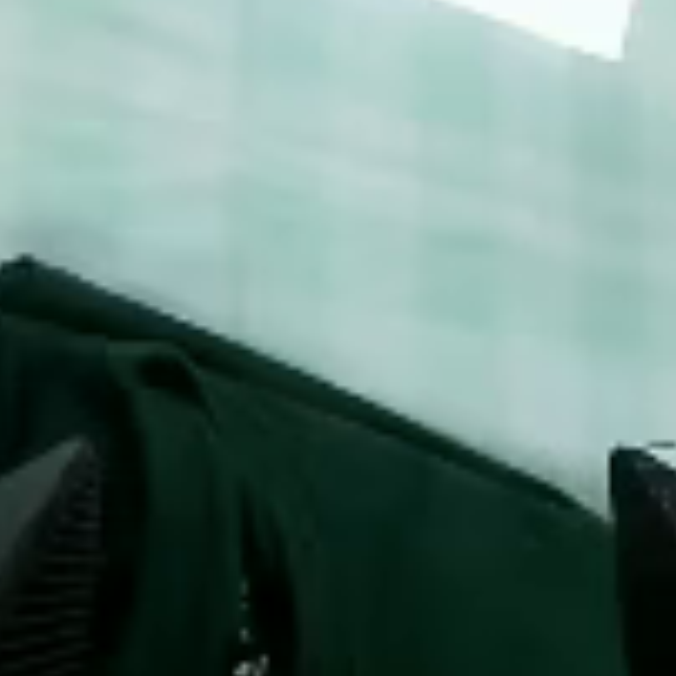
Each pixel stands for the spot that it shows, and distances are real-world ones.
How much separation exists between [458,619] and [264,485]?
90 millimetres

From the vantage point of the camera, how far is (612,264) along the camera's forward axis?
2.064 feet

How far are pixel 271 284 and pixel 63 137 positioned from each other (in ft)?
0.277

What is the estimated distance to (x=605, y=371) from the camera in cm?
61.4

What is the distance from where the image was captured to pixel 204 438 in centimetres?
46.9

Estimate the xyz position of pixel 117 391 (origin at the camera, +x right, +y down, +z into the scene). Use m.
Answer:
(-0.062, 0.015, 0.456)

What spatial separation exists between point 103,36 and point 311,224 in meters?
0.094

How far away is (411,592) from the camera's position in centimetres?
52.4

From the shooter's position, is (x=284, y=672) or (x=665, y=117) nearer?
(x=284, y=672)

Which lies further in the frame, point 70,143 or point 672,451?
point 672,451

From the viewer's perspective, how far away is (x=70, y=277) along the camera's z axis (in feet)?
1.588

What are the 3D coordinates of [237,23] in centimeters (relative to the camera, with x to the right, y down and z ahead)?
(-3.4, -10.8, 54.9)

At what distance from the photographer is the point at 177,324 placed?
1.643 ft

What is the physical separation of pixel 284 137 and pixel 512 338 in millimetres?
115

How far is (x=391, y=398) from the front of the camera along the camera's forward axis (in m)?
0.553

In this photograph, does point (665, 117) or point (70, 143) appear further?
point (665, 117)

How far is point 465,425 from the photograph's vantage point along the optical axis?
0.569m

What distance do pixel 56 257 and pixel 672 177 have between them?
11.17 inches

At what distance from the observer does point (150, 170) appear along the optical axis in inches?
20.34

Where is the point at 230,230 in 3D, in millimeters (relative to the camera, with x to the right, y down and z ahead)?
(-35, -35, 529)

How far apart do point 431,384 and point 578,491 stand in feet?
0.244
